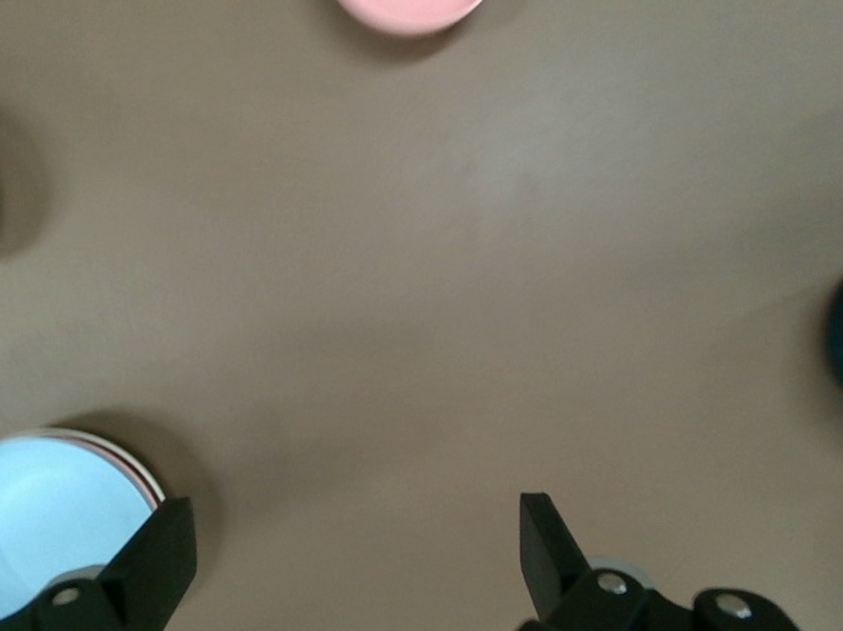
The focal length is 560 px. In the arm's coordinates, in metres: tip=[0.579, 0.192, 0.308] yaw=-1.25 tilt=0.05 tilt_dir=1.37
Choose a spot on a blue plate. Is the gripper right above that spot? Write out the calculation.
Blue plate: at (30, 510)
Going straight down, the gripper lands at: (395, 341)
Gap right in the image ≈ -0.303 m
Gap up in the image ≈ -0.133 m
Image right, in the arm's axes = (cos(yaw), sin(yaw)) = (cos(-1.25), sin(-1.25)) = (0.315, -0.949)
Image up, in the arm's axes = (-sin(yaw), cos(yaw)) = (0.949, 0.315)
Move = gap right × image right + gap up × image up = -0.303 × (0.315, -0.949) + (-0.133) × (0.949, 0.315) = (-0.222, 0.246) m
New position = tip + move = (0.579, 0.192) + (-0.222, 0.246) = (0.357, 0.438) m
Distance to move = √((-0.222)² + 0.246²) = 0.331 m
Lined up (within 0.02 m)? 0.331 ≥ 0.02, so no
